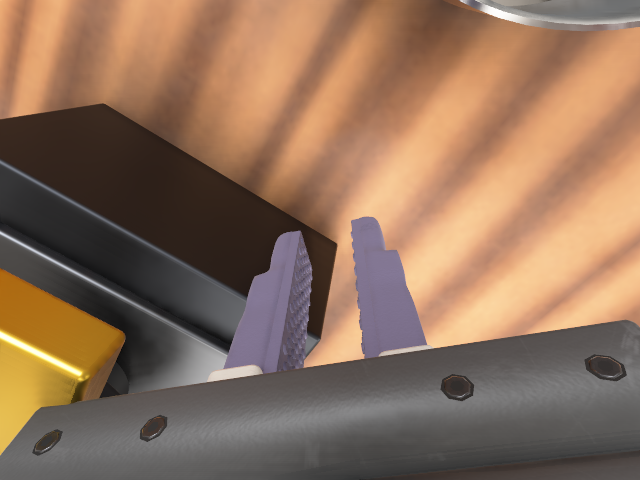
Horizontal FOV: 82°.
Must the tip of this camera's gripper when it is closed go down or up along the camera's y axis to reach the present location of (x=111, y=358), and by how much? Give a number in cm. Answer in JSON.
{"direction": "down", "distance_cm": 2.3}

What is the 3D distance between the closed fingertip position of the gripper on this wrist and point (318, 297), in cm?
3.2

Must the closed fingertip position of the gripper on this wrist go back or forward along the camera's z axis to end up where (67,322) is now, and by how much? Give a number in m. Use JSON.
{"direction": "back", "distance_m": 0.078}

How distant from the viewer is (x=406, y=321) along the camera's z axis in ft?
0.29

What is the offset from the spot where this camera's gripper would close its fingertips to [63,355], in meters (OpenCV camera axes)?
(-0.053, 0.020, -0.083)

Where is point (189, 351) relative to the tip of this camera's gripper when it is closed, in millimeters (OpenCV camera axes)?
(-59, 45, 2)

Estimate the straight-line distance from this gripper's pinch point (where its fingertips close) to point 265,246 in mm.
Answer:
44

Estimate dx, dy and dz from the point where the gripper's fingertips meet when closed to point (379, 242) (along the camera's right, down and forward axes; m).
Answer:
(0.016, -0.001, -0.026)

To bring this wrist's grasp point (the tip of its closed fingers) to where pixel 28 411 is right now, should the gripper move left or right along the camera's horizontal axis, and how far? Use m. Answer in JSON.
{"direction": "left", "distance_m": 0.064}

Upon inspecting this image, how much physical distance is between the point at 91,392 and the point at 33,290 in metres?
0.03

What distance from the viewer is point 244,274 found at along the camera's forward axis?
0.16m

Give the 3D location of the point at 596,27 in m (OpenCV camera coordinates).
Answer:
(0.077, -0.059, 0.102)

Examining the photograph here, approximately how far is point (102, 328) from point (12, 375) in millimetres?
17

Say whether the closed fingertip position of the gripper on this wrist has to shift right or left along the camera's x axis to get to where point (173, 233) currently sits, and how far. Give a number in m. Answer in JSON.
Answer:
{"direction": "left", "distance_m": 0.066}

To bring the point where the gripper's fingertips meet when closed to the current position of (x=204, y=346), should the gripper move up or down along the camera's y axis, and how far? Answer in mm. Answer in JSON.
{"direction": "down", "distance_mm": 42}

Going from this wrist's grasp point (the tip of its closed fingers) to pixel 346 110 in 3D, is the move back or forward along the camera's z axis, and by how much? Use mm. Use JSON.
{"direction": "forward", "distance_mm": 43}

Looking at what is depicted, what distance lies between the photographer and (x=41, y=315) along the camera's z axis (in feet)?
0.24

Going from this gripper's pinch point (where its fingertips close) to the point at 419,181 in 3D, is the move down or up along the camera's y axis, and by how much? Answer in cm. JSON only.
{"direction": "up", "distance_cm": 3.5}

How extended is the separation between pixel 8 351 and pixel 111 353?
0.055 ft

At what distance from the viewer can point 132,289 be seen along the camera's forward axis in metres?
0.15
